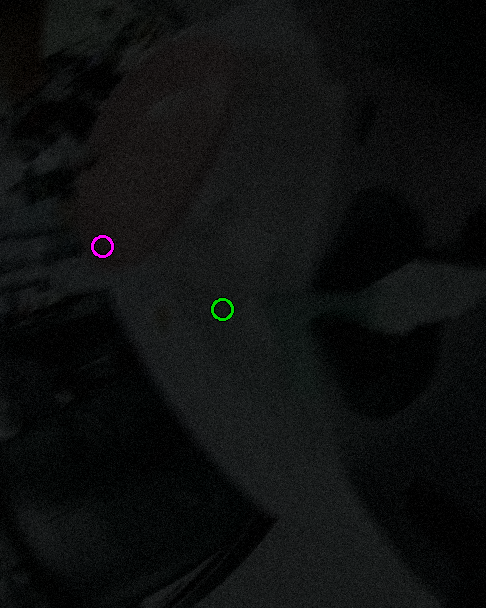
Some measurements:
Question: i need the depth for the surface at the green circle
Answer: 8.7in

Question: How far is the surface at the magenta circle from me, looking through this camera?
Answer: 5.9in

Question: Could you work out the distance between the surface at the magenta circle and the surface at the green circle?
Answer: 6.5in

